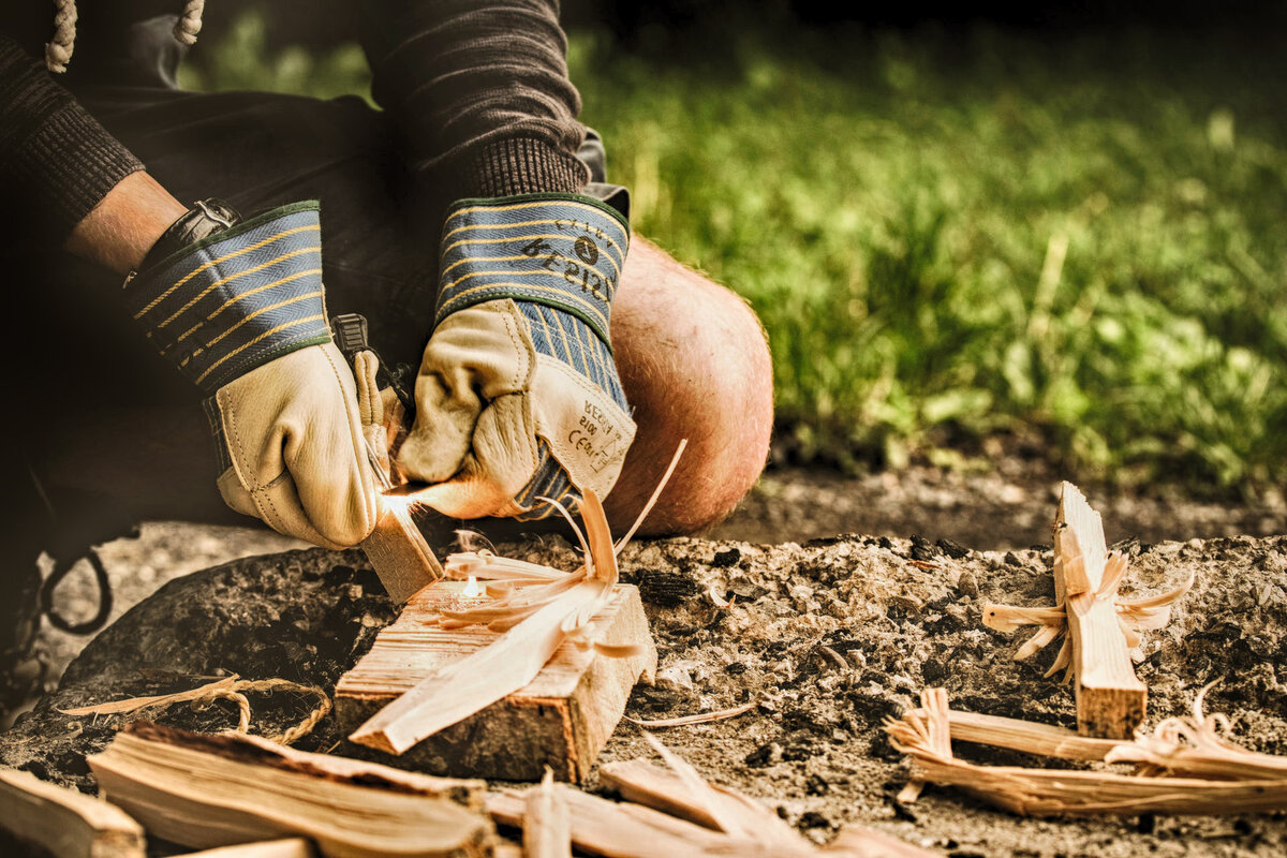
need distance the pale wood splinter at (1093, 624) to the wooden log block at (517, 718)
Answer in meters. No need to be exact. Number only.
0.31

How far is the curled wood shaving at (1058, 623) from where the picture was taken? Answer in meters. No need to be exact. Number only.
0.83

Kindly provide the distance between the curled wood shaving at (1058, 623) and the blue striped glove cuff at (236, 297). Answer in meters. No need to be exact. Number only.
0.49

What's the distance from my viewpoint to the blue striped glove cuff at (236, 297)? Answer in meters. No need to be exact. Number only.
0.78

